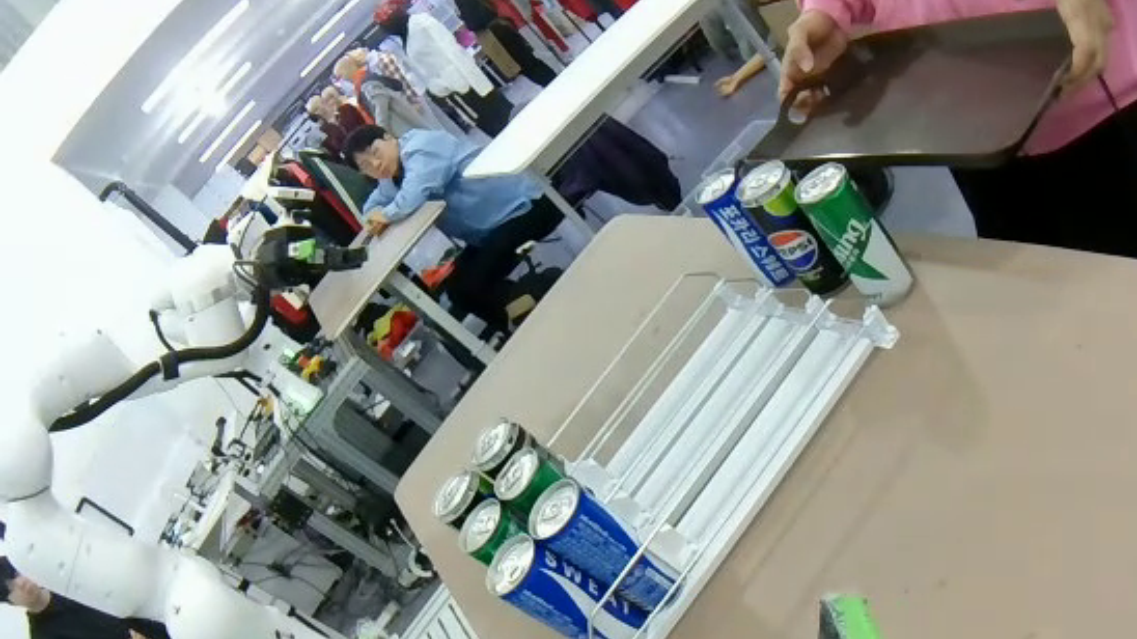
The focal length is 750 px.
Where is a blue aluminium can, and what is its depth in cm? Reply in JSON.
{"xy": [716, 193], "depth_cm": 72.6}
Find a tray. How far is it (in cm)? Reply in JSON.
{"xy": [957, 94], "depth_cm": 63.4}
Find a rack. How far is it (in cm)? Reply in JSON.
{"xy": [720, 389], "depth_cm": 74.3}
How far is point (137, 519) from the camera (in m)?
2.330
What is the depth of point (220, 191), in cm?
482.2
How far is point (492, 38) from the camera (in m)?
4.954
